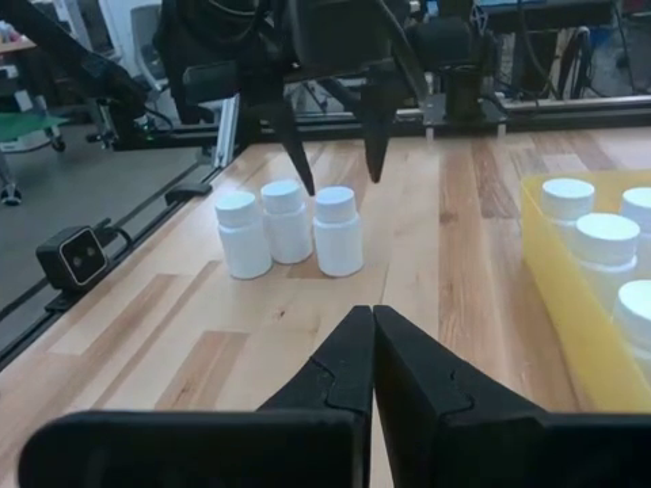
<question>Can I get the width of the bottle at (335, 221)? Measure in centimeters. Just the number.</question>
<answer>3.9</answer>
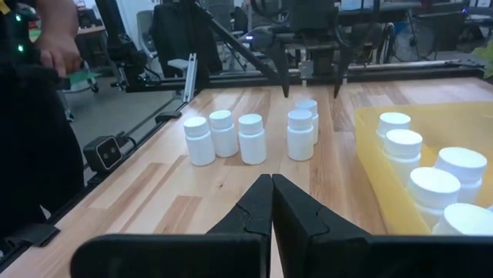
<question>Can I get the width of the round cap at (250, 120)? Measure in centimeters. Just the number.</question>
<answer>3.4</answer>
